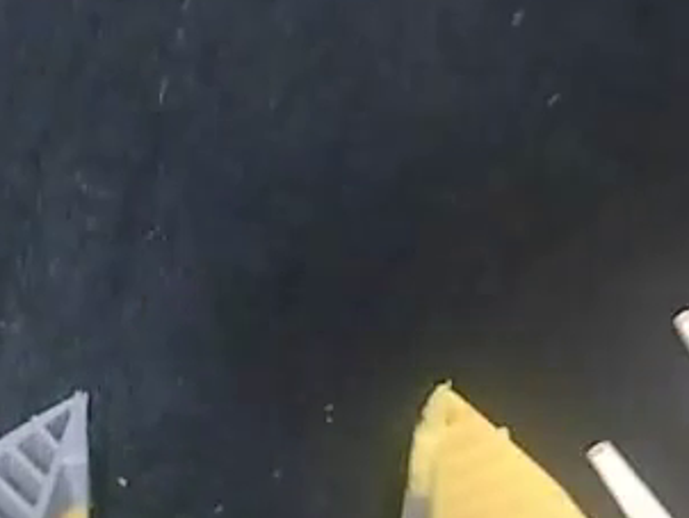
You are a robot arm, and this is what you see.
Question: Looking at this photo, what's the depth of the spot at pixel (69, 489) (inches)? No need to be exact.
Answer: Around 4 in.

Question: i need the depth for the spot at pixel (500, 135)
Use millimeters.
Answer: Estimated at 156 mm.

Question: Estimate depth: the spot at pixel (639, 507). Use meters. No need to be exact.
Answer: Its depth is about 0.18 m.

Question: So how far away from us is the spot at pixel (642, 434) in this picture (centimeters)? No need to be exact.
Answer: 17 cm or so.

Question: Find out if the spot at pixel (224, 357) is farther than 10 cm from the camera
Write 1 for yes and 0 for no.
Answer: 1

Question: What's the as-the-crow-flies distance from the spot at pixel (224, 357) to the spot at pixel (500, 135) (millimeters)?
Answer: I get 52 mm.

